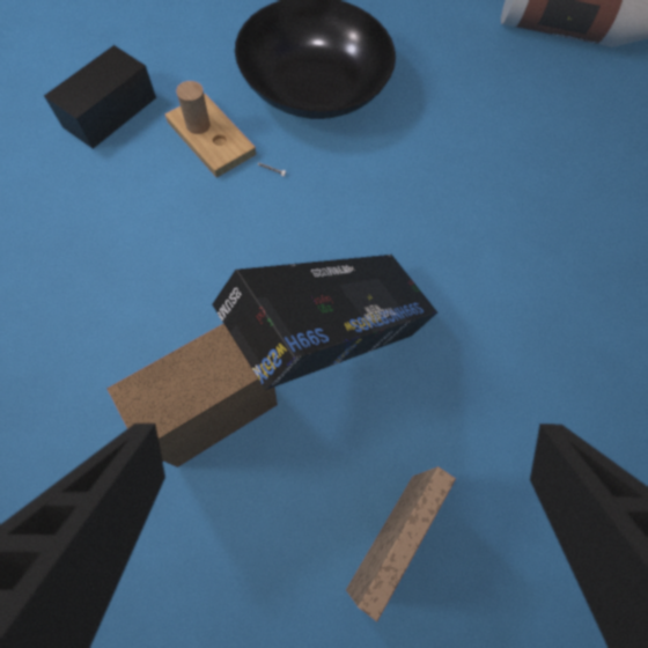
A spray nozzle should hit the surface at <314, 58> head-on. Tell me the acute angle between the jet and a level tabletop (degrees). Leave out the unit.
89
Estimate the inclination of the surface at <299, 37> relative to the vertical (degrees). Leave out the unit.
53
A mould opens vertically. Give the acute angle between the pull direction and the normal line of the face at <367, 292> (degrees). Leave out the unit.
38
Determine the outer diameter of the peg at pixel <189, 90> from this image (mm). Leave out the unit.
23
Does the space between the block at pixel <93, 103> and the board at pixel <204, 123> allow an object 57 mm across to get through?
no
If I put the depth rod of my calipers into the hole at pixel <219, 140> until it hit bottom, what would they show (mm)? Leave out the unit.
5
